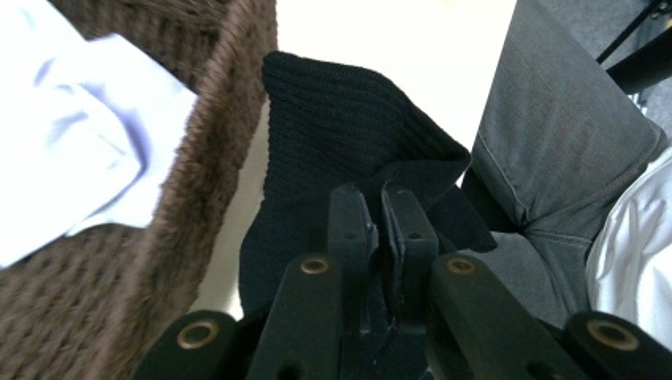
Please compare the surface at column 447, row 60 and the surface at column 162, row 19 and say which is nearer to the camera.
The surface at column 162, row 19.
